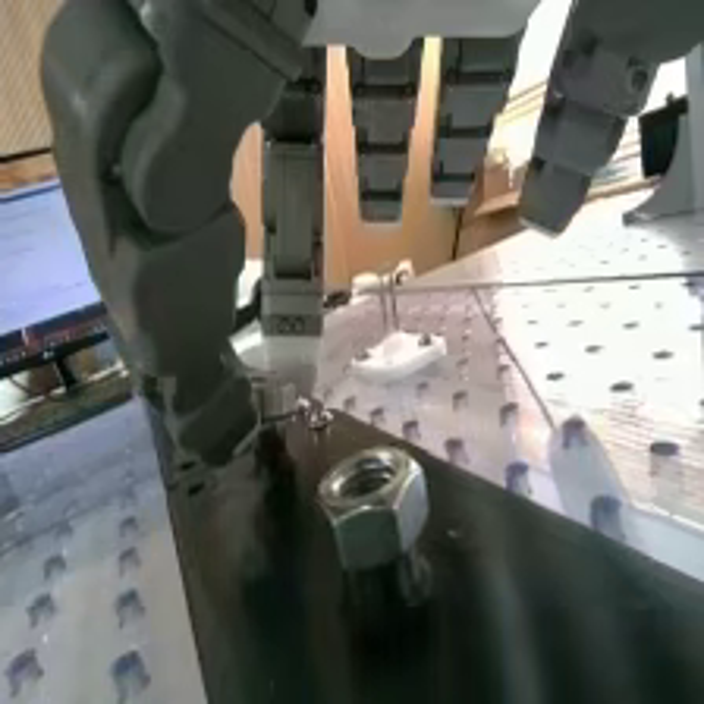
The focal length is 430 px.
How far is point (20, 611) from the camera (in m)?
0.13
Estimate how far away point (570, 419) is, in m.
0.13
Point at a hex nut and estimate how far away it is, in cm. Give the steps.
Location: (375, 507)
Edge pixels: (331, 524), (426, 490)
Apparent span = sqrt((426 - 331)**2 + (524 - 490)**2) = 101 px
Real span ~ 1.8 cm
Distance from the camera = focal length * real span / apparent span = 430 * 1.8 / 101 = 7.7 cm
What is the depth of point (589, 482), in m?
0.10
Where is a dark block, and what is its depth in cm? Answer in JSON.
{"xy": [488, 605], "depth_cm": 7.3}
